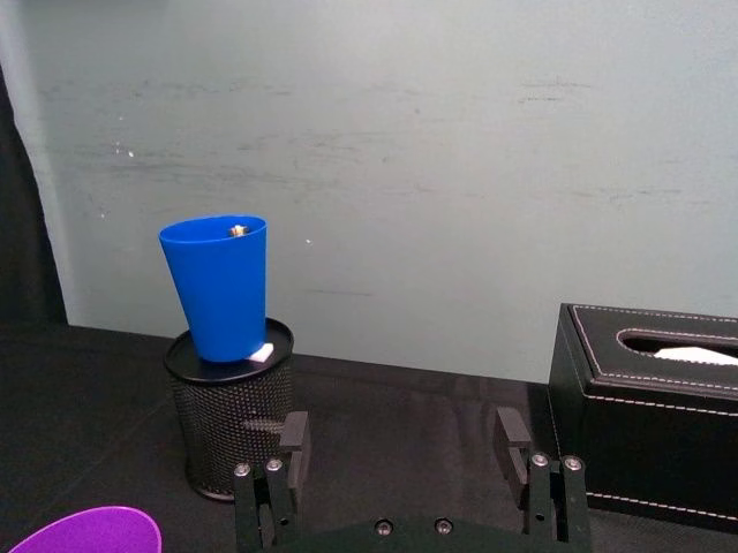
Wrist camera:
Q1. Work out which of the surface at (x=263, y=427) and the surface at (x=348, y=209) is closer to the camera.
A1. The surface at (x=263, y=427), I think.

Q2. how far is the surface at (x=179, y=93) from the surface at (x=299, y=386) in real life
Use millimetres.
A2. They're about 562 millimeters apart.

Q3. What's the camera depth reading for the surface at (x=593, y=415) (millimetres)?
A3. Depth: 278 millimeters.

Q4. Looking at this photo, what's the depth of the surface at (x=529, y=271) (millimetres)?
A4. The camera is 708 millimeters from the surface at (x=529, y=271).

Q5. So how far away from us is the surface at (x=693, y=424) in this picture (millimetres)?
A5. I'd estimate 264 millimeters.

Q6. Which of these is closer to the viewer: the surface at (x=299, y=386) or the surface at (x=179, y=93)?
A6. The surface at (x=299, y=386).

Q7. Taking depth into account, what's the distance between the surface at (x=263, y=427) and the surface at (x=348, y=209) (millimetres)?
A7. About 499 millimeters apart.

